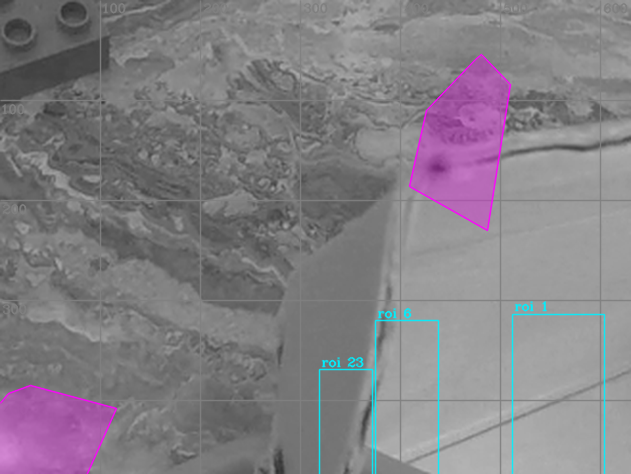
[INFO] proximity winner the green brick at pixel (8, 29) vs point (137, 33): green brick at pixel (8, 29)
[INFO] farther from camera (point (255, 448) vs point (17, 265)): point (17, 265)
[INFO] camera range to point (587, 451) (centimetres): 23.1
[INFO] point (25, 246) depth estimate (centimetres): 20.6
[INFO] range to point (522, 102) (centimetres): 26.5
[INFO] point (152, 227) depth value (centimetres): 21.7
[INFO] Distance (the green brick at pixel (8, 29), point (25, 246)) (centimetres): 6.0
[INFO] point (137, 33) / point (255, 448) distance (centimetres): 17.9
